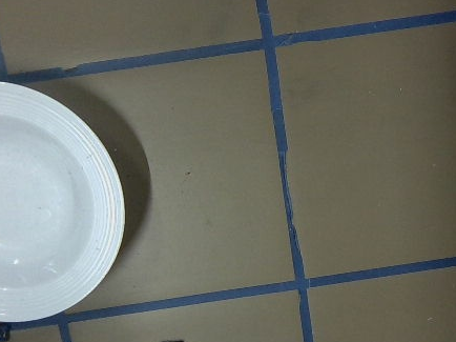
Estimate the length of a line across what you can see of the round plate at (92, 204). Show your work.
True size ≈ 21.1 cm
Opposite edges: (40, 93), (40, 318)
Apparent size = 318 − 93 = 225 px
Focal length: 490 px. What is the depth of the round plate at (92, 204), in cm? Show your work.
Depth = focal length × true size / apparent size = 490 × 21.1 / 225 = 46.0 cm
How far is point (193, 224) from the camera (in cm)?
48.0
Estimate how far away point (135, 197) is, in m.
0.471
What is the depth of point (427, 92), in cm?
46.6
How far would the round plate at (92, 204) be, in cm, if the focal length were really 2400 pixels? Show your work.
Depth = focal length × true size / apparent size = 2400 × 21.1 / 225 = 225.1 cm
